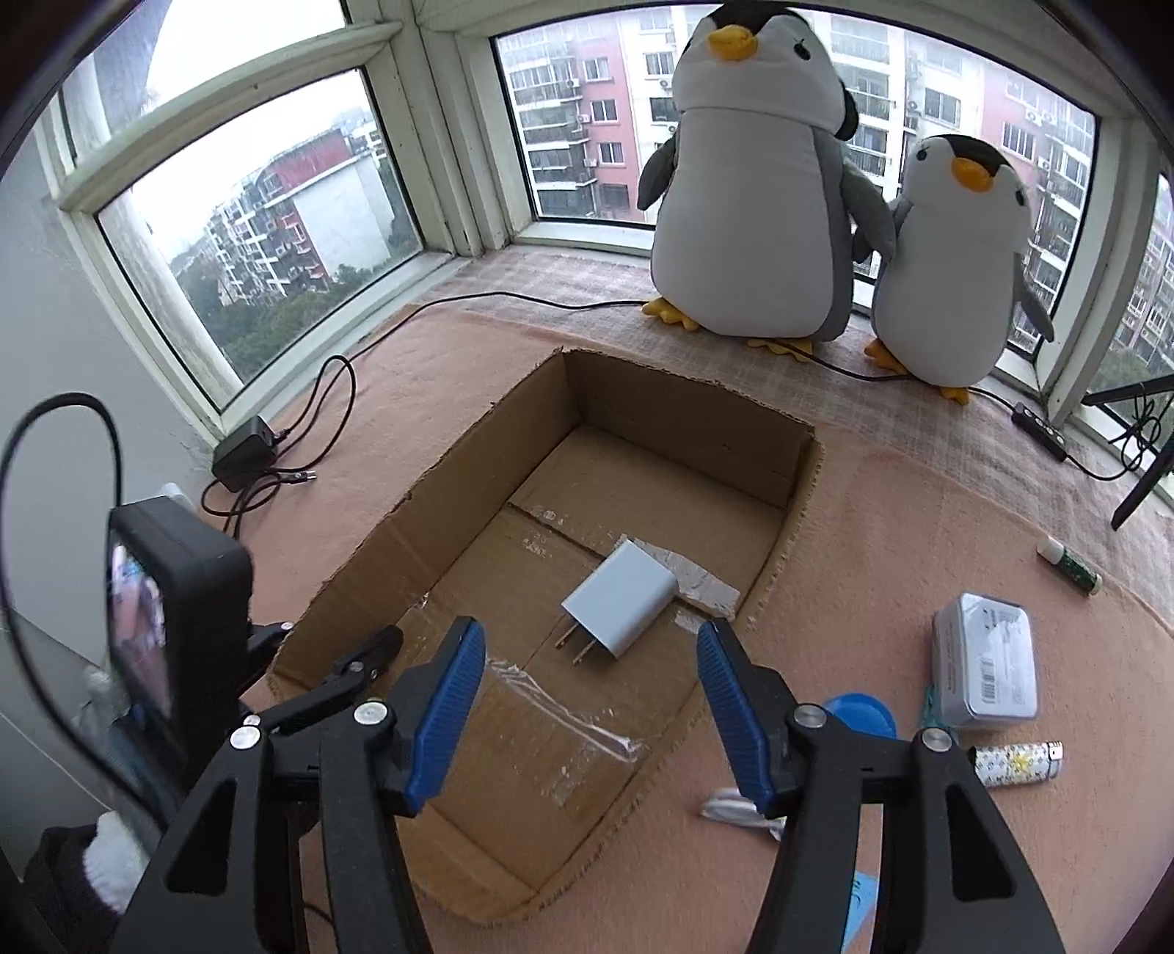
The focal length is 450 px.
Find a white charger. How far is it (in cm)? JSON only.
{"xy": [629, 588], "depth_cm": 21.2}
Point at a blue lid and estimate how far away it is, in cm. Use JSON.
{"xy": [866, 713], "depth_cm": 17.0}
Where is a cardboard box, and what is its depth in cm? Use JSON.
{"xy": [601, 448], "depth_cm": 29.6}
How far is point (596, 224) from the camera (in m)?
0.50
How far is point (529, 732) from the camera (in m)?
0.20
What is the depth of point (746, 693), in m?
0.08
